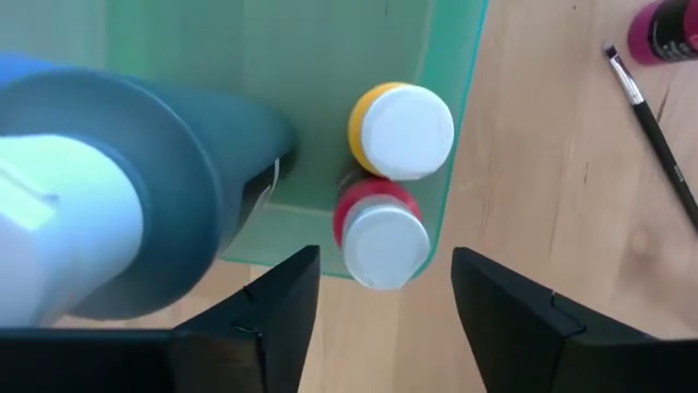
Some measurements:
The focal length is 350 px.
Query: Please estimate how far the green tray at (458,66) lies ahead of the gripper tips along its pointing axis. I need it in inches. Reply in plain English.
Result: Counting only the direction the gripper points, the green tray at (458,66) is ahead of the jaw tips by 4.3 in.
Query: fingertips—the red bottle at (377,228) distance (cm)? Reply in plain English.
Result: The gap from the gripper tips to the red bottle at (377,228) is around 1.2 cm.
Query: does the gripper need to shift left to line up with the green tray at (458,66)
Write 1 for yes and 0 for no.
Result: 0
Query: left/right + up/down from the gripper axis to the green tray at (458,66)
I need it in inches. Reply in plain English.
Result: To center the green tray at (458,66) on the tool axis, the gripper moves 1.9 in to the right and 2.3 in up.
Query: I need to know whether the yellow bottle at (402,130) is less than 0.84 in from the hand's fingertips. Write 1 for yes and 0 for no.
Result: 0
